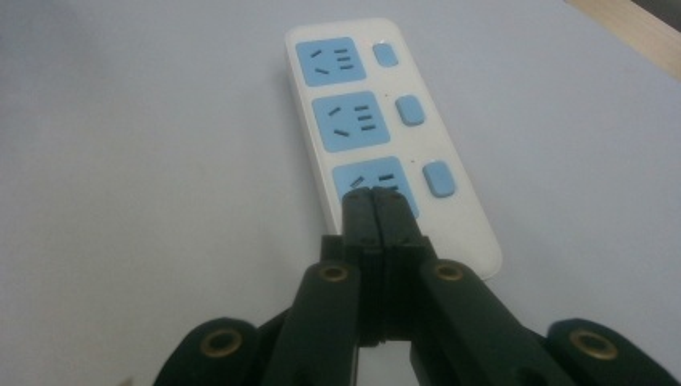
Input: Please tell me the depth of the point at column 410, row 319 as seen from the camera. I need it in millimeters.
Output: about 80 millimeters
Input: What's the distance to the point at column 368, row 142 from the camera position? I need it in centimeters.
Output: about 17.6 centimeters
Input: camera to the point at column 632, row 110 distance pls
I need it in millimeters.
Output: about 241 millimeters
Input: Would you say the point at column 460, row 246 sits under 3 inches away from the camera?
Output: no
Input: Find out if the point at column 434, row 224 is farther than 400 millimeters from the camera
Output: no
